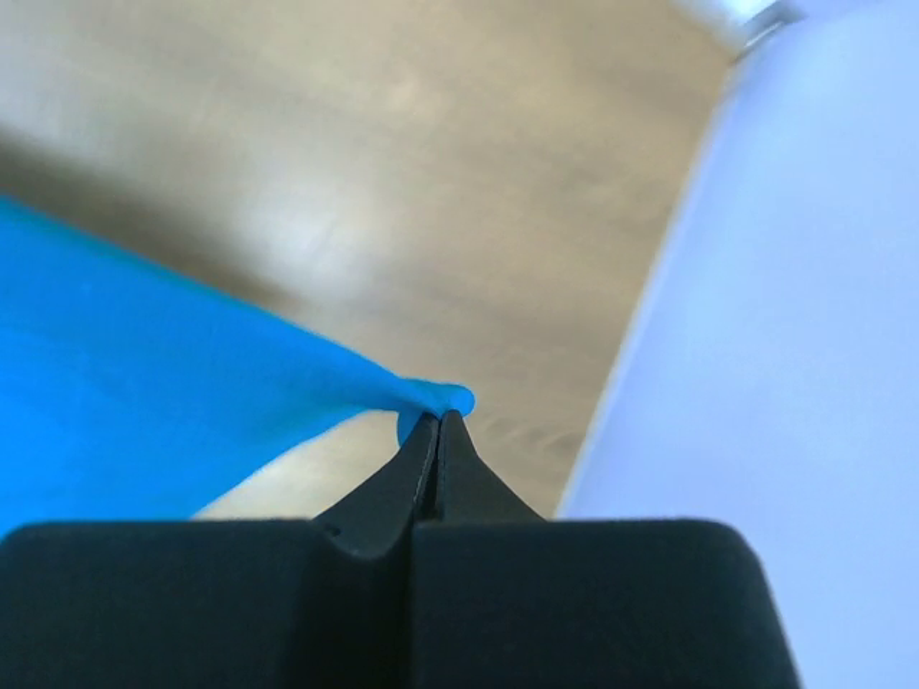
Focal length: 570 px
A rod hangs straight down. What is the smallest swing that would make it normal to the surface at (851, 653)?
84 deg
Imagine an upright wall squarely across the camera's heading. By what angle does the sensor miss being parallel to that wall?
63 deg
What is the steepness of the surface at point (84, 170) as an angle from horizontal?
0 deg
